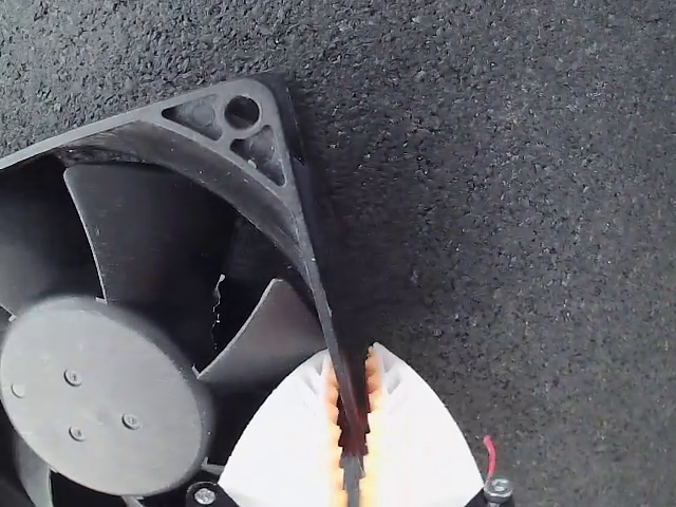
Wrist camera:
Input: What's the distance between the point at [361, 51] and the point at [357, 235]? Measure in centimetres.
Output: 3.6
Input: How far from the point at [592, 104] is the point at [374, 248]? Measure in centimetres.
Output: 5.5
Input: Please report the distance between the lens and the point at [618, 188]. Measure in centimetres.
Output: 11.3
Input: Estimate the camera's range to the point at [361, 51]. Measure in centimetres.
Output: 10.3
Input: How far does the point at [592, 104] lie from the point of view of this shot? Measure in centimetres.
Output: 10.7
Input: what is distance of the point at [617, 258] to the camera
Measure in centimetres.
Output: 11.9
Input: Find the depth of the point at [357, 235]. Measure in centimetres.
Output: 11.5
Input: Find the distance between the point at [374, 248] and the camera. Measure in centimetres.
Output: 11.6
